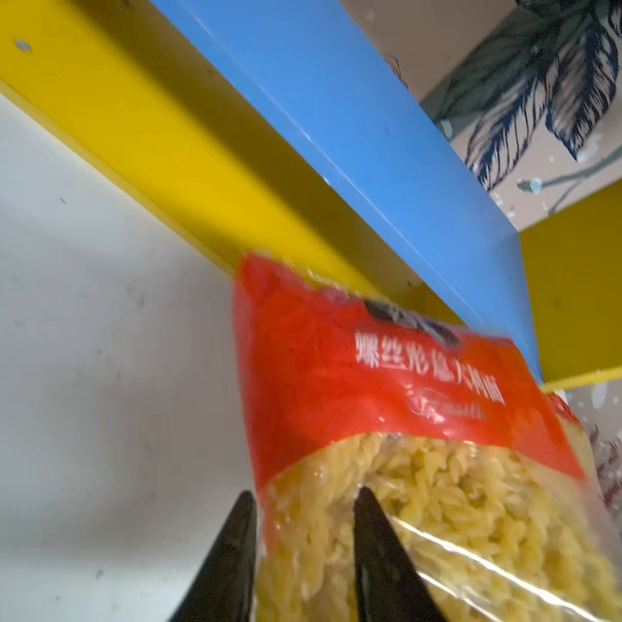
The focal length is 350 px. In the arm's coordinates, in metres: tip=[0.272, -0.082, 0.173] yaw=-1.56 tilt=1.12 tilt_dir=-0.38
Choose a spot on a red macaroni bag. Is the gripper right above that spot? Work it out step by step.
Red macaroni bag: pixel (387, 400)
Where the gripper would land: (128, 513)
Error right in the picture ≈ 0.030 m
Error up in the picture ≈ 0.030 m
Picture right, in the arm's axes = (cos(yaw), sin(yaw)) = (cos(-1.56), sin(-1.56)) = (0.011, -1.000)
Picture up, in the arm's axes = (-sin(yaw), cos(yaw)) = (1.000, 0.011)
Move = error right * picture right + error up * picture up = 0.030 * (0.011, -1.000) + 0.030 * (1.000, 0.011) = (0.030, -0.030) m
Goal = tip + move = (0.272, -0.082) + (0.030, -0.030) = (0.302, -0.112) m
Distance to move = sqrt(0.030^2 + (-0.030)^2) = 0.042 m
Lined up (within 0.02 m)? 0.042 >= 0.02, so no
